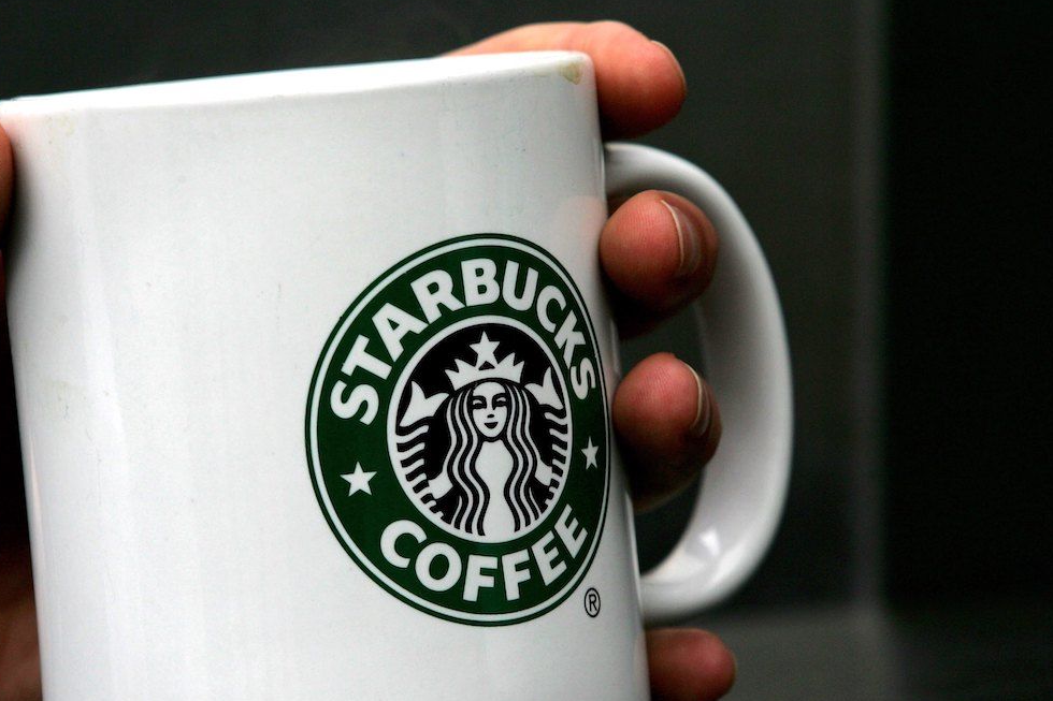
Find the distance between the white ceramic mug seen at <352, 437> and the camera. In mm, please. That's 296 millimetres.
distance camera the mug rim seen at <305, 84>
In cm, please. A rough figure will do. That's 29 centimetres.
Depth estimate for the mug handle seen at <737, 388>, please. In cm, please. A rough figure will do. I'd estimate 36 centimetres.
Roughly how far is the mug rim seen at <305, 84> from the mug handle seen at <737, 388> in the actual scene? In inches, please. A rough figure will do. Somewhere around 4 inches.
